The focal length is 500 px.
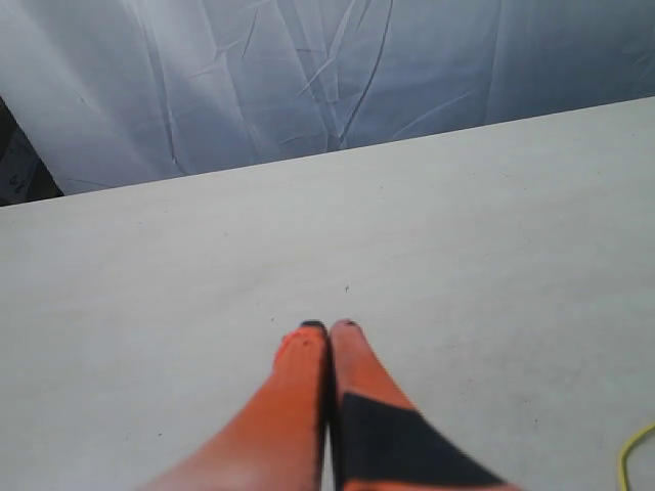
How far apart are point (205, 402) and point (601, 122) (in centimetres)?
61.8

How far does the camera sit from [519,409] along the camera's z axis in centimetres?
43.3

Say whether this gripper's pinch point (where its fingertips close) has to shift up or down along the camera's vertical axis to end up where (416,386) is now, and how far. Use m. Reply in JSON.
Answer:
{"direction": "down", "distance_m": 0.115}

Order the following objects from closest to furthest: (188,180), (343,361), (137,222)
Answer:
(343,361) < (137,222) < (188,180)

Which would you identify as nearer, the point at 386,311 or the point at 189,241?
the point at 386,311

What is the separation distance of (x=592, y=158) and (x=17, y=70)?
0.754 meters

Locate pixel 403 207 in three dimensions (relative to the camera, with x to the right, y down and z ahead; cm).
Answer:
(9.5, -1.9, 61.3)

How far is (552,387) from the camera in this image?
444 millimetres

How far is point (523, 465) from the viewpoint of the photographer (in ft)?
1.321

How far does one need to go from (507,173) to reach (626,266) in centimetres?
17.7

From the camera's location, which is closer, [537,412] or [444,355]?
[537,412]

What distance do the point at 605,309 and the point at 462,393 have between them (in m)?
0.171

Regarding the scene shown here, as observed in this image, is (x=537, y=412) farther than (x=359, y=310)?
No

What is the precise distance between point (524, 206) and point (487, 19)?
0.306 metres

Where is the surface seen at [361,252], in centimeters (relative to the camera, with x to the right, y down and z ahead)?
(4.0, 3.3, 56.9)

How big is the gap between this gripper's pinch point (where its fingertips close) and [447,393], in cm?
36.6

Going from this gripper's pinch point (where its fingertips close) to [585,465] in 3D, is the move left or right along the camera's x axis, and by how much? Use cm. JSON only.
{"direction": "right", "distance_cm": 20.2}

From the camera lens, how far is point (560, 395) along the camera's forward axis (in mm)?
439

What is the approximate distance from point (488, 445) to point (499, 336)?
0.345ft

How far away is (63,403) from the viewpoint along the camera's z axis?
47.4cm

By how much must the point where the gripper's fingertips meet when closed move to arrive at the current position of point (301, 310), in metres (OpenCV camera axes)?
(-0.027, 0.059, 0.402)

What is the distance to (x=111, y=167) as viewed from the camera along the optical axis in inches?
31.19

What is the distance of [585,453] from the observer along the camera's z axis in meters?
0.405

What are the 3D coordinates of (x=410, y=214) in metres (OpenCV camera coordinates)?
(0.102, -0.010, 0.604)

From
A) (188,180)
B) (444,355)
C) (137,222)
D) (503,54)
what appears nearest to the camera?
(444,355)

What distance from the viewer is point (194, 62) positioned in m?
0.716

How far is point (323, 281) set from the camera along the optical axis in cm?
54.5
